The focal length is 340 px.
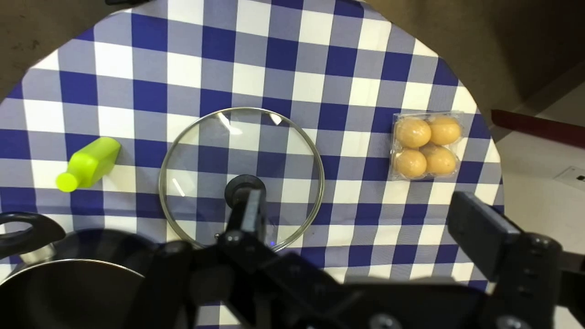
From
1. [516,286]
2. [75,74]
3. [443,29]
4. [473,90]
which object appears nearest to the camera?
[516,286]

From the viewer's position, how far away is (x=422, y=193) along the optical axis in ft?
1.875

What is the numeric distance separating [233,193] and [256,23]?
23.1cm

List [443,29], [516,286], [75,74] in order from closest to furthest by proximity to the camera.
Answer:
1. [516,286]
2. [75,74]
3. [443,29]

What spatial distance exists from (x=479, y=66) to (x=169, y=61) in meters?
1.249

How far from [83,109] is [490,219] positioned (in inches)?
19.11

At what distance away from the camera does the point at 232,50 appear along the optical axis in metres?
0.448

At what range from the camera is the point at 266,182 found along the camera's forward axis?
51.7cm

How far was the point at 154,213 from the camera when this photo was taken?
0.511 meters

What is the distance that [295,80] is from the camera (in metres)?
0.473

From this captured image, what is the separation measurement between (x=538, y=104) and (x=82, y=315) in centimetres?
161.7

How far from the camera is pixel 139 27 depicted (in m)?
0.424

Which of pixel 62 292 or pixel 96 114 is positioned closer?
pixel 96 114

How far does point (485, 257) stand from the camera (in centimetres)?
13.3

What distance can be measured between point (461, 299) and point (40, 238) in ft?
1.500

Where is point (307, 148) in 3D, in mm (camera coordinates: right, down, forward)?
(23, -24, 506)

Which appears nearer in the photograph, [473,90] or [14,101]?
[14,101]

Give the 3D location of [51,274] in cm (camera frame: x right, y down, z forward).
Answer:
(-36.4, 16.7, 50.8)

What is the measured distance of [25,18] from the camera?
1.013 meters

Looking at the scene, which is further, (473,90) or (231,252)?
(473,90)

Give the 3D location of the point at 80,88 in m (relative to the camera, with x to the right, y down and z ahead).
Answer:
(-0.276, -0.099, 0.439)

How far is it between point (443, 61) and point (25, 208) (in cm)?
64.4

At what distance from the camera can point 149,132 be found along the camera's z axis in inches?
18.45
